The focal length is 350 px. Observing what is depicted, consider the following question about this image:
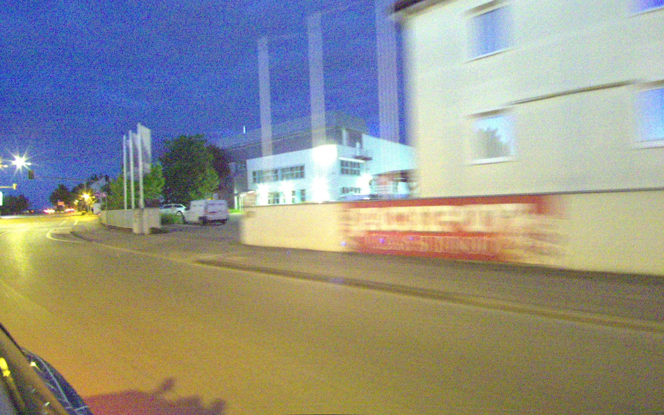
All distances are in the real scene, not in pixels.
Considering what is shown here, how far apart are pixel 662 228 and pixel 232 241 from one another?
1362 centimetres

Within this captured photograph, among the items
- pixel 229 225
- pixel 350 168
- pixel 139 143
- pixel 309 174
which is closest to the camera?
pixel 139 143

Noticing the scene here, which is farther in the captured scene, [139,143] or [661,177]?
[139,143]

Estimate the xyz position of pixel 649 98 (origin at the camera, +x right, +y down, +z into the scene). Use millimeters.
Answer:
(7390, -2395, 7890)

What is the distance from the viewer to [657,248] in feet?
19.5

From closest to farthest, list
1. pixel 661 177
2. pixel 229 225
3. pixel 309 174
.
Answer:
pixel 661 177 → pixel 229 225 → pixel 309 174

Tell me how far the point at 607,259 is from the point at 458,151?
488cm

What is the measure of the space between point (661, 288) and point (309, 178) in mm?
43654

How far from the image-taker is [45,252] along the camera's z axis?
15469 mm

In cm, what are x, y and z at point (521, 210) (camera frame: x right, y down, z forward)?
(404, 9, 718)

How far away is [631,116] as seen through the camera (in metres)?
7.86

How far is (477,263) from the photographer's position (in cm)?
768

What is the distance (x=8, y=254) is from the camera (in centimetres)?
1527

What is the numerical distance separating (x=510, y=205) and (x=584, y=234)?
1378 mm

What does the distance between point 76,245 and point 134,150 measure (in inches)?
316

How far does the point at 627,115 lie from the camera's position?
7910 mm

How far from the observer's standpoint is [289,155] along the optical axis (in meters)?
50.6

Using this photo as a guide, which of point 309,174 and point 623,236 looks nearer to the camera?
point 623,236

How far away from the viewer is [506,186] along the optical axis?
9522 mm

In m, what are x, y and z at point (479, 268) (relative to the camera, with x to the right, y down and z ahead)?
(3.36, 1.33, 7.61)

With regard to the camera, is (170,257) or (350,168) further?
(350,168)

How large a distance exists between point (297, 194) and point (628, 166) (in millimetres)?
43413

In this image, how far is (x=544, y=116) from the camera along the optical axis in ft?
29.3
